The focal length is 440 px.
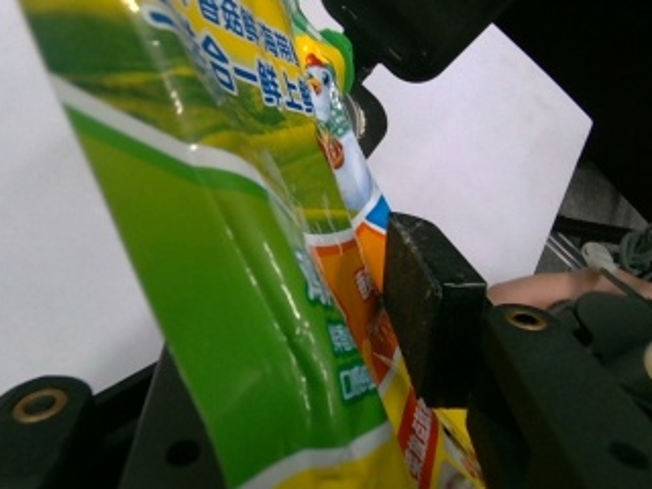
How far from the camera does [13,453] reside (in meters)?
0.051

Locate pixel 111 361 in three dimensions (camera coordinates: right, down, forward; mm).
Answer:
(-103, 56, 205)

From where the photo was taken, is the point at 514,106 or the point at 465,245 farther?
the point at 514,106

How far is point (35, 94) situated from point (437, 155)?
27.0cm

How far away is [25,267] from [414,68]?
0.685 feet

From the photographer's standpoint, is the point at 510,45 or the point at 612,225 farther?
the point at 612,225

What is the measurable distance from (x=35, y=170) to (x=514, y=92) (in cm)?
39.0

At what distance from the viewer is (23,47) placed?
0.232m

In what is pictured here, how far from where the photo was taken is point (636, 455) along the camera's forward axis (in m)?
0.053

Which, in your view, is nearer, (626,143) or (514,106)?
(514,106)

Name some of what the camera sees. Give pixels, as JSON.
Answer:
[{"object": "pouch", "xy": [269, 265]}]

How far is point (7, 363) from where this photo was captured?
0.610 feet

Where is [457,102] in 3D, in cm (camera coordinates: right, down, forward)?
(10.8, -11.8, 37.6)

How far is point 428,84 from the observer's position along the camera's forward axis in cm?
36.8

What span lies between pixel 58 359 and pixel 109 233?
0.066m

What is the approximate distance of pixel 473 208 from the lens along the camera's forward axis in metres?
0.346

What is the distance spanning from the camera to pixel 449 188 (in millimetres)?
342

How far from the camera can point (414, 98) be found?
355 mm
